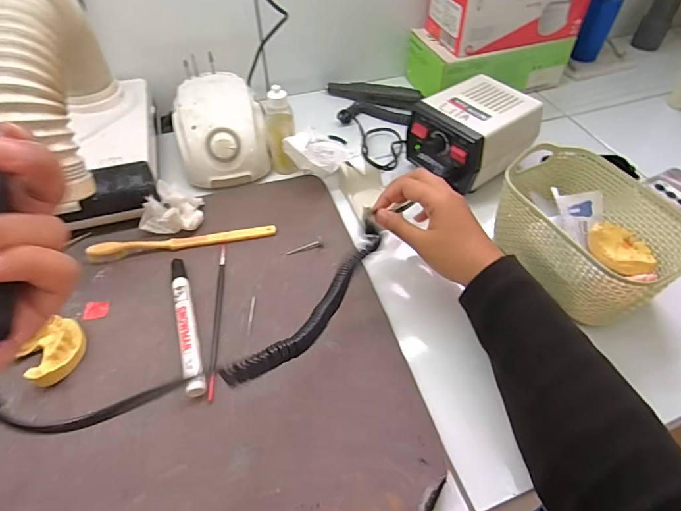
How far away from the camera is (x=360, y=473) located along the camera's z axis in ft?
1.052

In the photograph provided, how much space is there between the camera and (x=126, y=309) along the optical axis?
0.416m

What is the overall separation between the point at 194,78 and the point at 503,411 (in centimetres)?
50.2

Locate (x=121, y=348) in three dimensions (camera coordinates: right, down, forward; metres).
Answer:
(-0.194, 0.082, 0.393)

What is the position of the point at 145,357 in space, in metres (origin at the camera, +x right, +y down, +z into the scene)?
(-0.169, 0.089, 0.384)

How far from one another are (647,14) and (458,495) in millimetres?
851

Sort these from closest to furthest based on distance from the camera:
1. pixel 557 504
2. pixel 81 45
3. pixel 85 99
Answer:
pixel 557 504 < pixel 81 45 < pixel 85 99

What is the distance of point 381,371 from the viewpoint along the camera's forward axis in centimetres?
37.1

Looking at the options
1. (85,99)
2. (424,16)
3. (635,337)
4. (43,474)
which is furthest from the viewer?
(424,16)

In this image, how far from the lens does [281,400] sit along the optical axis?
1.163 ft

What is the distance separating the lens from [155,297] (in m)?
0.420

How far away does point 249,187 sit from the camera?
1.739 ft

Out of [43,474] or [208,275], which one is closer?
[43,474]

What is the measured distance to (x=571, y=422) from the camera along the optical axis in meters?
0.285

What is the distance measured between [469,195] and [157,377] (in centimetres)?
37.9

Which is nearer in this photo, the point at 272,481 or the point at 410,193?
the point at 272,481

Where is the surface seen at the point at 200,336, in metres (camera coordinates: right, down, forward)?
(-0.124, 0.072, 0.392)

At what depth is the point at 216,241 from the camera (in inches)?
18.25

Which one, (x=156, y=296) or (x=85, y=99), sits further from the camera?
(x=85, y=99)

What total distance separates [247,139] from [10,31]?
0.223 meters

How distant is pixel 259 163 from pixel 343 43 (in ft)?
0.854

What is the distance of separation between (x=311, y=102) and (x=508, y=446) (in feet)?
1.735

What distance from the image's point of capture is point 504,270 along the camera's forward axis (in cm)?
33.7
